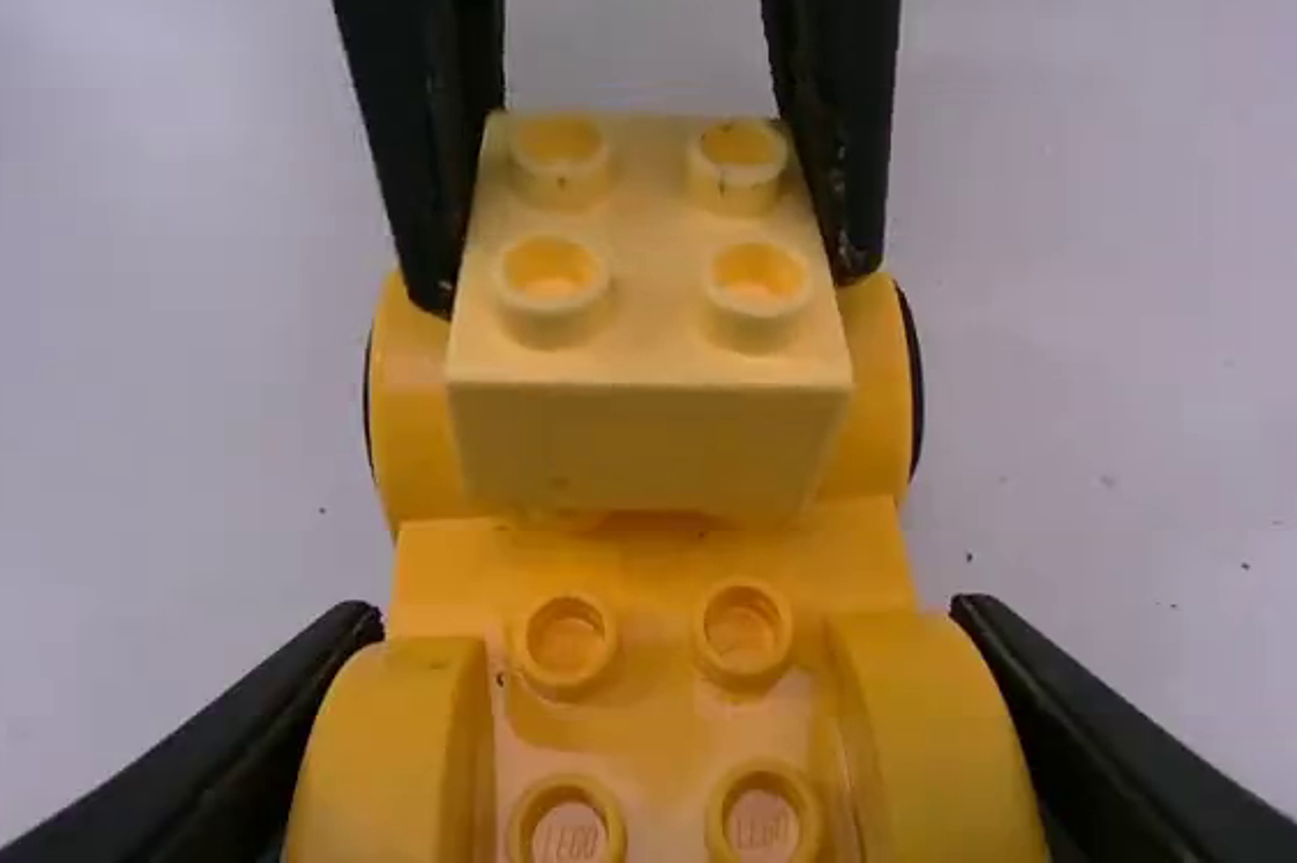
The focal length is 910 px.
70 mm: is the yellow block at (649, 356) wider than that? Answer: No.
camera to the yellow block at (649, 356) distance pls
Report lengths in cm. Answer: Roughly 7.4 cm.
